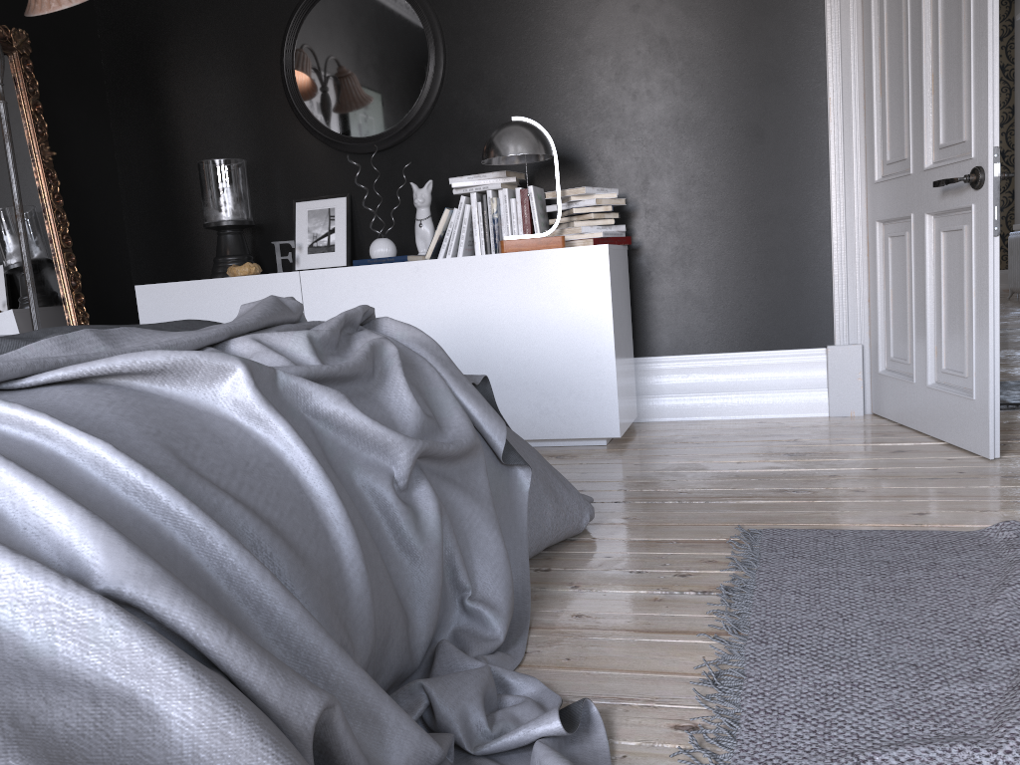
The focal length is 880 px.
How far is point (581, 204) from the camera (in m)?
4.15
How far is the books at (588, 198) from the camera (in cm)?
417.8
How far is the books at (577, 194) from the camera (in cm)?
413.8
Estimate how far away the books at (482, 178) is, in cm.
430.1
